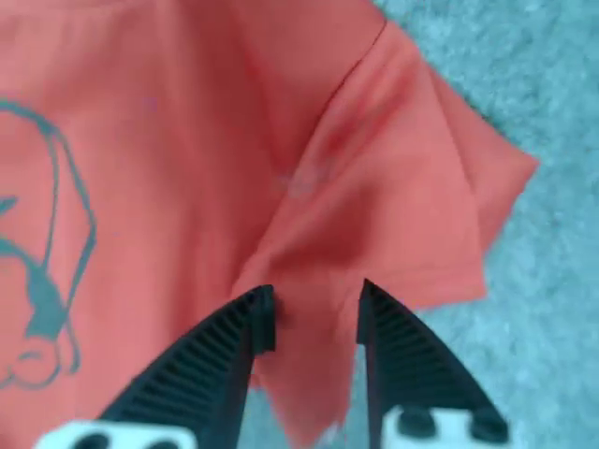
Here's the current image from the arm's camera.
pixel 221,322/pixel 451,108 farther from lens - pixel 451,108
pixel 187,346 observed depth - 10.1 centimeters
far object pixel 502,214 vs pixel 24,420 - pixel 24,420
est. distance pixel 24,420 to pixel 187,346 - 11.9 centimeters
range to pixel 553,76 - 14.6 centimeters
depth of pixel 298,97 - 15.3 centimeters
